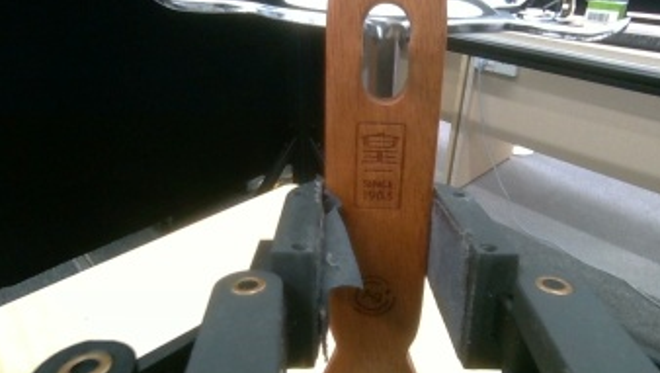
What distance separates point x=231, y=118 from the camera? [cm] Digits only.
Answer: 129.0
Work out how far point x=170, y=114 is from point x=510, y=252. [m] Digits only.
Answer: 1.176
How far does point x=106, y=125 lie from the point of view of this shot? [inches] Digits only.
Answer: 40.2
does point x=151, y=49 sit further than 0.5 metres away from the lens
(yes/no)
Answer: yes
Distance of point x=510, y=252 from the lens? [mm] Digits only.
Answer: 72
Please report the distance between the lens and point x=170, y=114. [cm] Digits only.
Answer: 113.7
